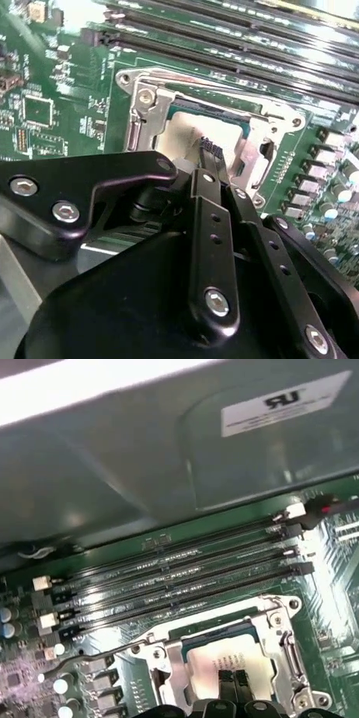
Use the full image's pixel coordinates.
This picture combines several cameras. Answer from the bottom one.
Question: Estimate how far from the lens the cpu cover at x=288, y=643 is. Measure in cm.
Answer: about 16.5 cm

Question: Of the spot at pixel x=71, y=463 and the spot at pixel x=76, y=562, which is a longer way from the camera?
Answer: the spot at pixel x=76, y=562

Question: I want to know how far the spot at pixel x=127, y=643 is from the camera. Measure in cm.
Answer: about 17.8 cm

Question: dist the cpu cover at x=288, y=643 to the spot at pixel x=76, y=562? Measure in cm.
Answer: about 13.1 cm

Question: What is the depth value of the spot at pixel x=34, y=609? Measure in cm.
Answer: about 18.6 cm

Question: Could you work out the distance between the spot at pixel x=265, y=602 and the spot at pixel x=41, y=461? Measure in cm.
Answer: about 13.8 cm

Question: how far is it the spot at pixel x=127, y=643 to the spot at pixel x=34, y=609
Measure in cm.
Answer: about 6.0 cm

